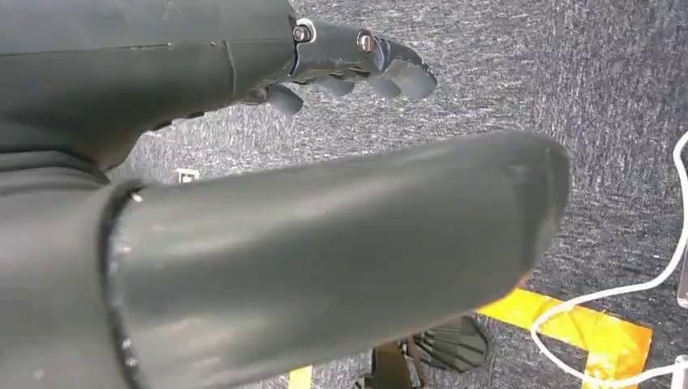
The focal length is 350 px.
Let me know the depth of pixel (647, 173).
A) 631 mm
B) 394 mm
B
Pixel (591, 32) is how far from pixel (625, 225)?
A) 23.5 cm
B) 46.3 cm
A
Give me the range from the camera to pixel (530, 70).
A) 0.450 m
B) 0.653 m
A
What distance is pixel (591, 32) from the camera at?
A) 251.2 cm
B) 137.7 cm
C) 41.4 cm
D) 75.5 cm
C
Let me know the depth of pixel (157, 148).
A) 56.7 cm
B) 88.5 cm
B
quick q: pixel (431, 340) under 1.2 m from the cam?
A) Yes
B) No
A
